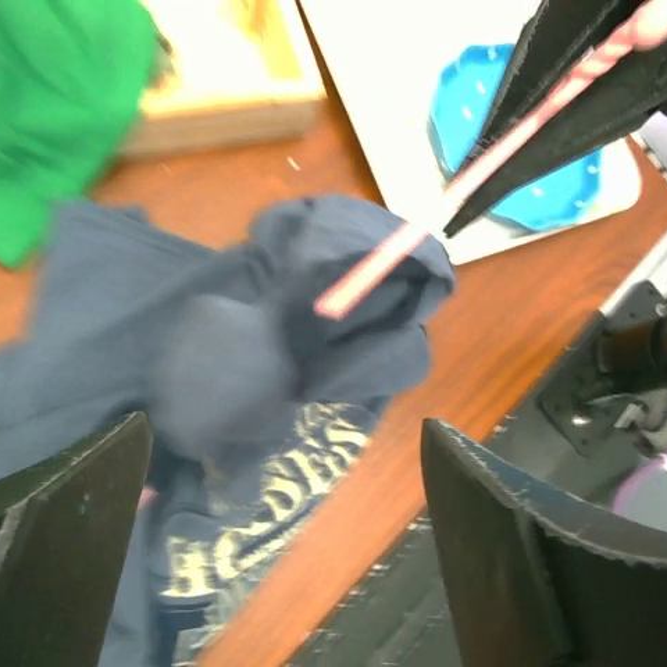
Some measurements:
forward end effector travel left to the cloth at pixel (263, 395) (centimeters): 12.7
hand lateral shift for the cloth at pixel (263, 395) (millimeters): left 23
